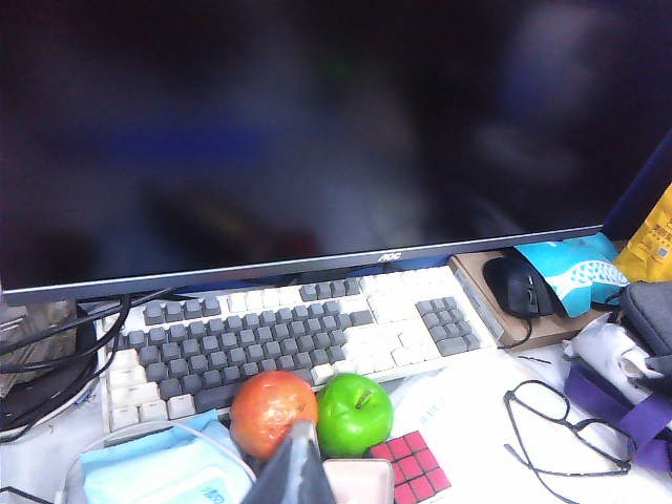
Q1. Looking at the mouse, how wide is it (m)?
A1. In reality, the mouse is 0.077 m wide.

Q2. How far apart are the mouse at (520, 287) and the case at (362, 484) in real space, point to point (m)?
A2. Going straight from the mouse to the case covers 0.389 m.

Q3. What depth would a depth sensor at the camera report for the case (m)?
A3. The estimated depth of the case from the camera is 0.382 m.

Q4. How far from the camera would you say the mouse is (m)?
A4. The camera's distance to the mouse comes out to 0.664 m.

